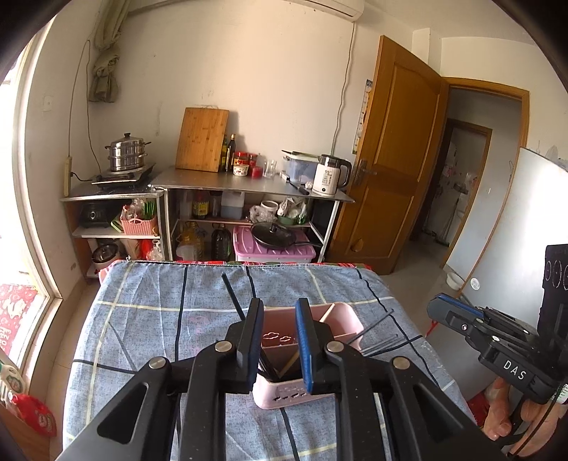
Point (387, 157) nearer to the lens than point (465, 199)?
yes
Would point (363, 365) be farther from the viewpoint than point (219, 249)?
no
How far away from the viewer does point (312, 204) sit? Measure in m.
1.67 m
Work out whether point (276, 212) or point (217, 170) is the more distant one.
point (276, 212)
